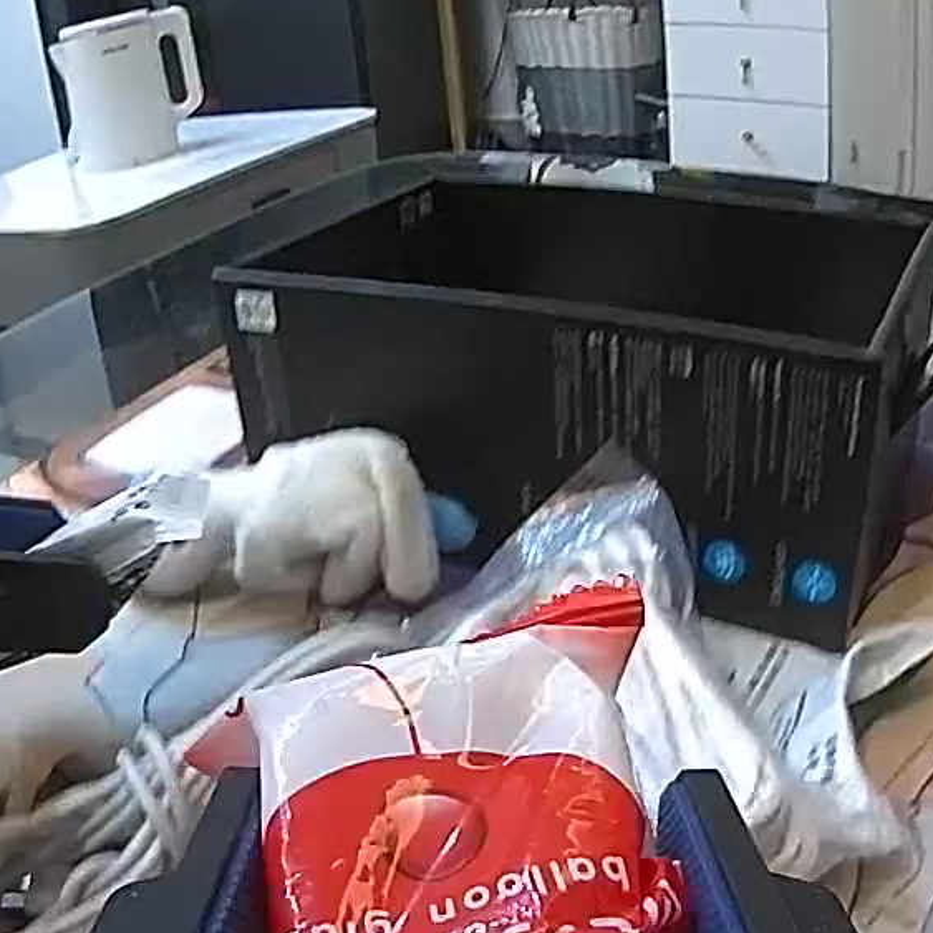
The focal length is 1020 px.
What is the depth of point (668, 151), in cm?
205.9
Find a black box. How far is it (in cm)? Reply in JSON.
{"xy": [501, 323], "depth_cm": 22.6}
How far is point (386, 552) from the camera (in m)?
0.239
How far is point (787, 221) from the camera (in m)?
0.289
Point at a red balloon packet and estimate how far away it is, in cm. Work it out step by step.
Pixel: (473, 907)
Edge pixels: (270, 910), (658, 858)
Apparent size = sqrt((658 - 270)^2 + (910 - 858)^2) = 391 px
Physical size: about 4.0 cm
Depth = focal length * physical size / apparent size = 1020 * 4.0 / 391 = 10.4 cm
